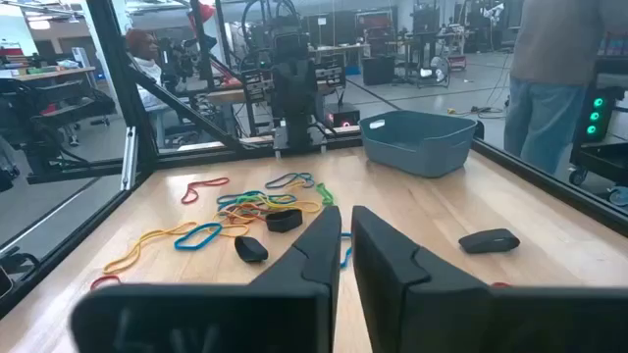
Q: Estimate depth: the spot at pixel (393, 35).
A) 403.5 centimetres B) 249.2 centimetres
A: A)
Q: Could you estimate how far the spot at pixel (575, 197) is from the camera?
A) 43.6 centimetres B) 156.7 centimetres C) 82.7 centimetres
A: A)
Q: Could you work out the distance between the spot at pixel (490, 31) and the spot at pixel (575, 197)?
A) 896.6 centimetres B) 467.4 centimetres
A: B)
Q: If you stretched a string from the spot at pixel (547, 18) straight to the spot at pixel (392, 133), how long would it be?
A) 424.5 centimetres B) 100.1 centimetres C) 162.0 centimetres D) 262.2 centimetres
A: B)
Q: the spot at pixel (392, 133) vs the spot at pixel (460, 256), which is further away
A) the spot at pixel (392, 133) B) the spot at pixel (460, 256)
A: A)
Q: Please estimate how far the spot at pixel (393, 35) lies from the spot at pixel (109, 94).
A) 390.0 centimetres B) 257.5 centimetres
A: A)
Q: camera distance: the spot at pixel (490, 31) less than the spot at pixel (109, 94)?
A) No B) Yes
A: A)
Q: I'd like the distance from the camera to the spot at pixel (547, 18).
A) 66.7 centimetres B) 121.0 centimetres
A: B)
